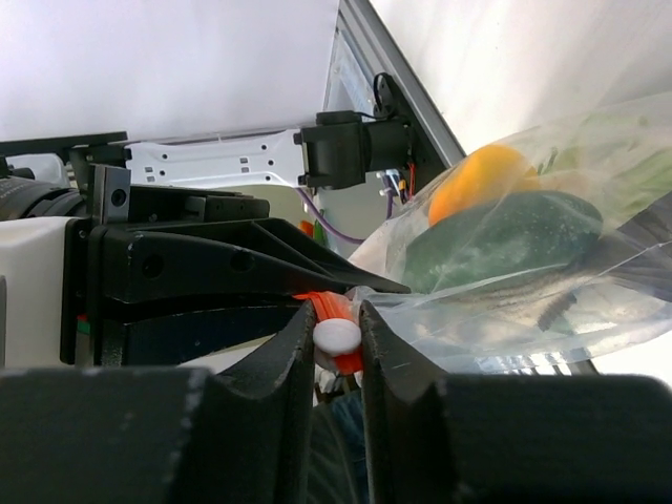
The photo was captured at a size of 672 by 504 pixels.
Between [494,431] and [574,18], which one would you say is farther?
[574,18]

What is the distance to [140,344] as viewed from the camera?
0.133 metres

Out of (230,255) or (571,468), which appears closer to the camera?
(571,468)

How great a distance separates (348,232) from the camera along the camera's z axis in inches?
34.13

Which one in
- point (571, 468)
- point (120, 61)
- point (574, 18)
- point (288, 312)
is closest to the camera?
point (571, 468)

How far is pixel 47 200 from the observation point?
0.579 feet

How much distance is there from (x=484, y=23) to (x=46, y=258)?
0.384 meters

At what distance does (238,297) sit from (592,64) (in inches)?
10.99

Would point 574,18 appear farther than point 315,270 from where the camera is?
Yes

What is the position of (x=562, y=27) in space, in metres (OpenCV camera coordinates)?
(0.158, -0.162, 0.290)

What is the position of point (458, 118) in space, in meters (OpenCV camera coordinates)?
(0.123, -0.143, 0.429)

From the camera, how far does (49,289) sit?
0.126m

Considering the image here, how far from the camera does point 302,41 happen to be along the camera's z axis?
28.11 inches

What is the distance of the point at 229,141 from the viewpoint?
474 millimetres

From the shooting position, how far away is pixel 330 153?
469 millimetres

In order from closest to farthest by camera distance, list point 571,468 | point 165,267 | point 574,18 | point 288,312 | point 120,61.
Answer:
point 571,468 → point 165,267 → point 288,312 → point 574,18 → point 120,61

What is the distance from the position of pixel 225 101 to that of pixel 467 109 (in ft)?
1.700

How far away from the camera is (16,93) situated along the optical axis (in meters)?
0.641

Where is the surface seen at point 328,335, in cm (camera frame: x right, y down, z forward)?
(-0.4, 2.5, 12.8)

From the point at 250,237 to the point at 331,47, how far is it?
0.672 m

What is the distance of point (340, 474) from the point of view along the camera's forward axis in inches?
35.97

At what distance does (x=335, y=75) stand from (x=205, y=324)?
69.4 cm

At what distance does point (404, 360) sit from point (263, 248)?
0.332 ft
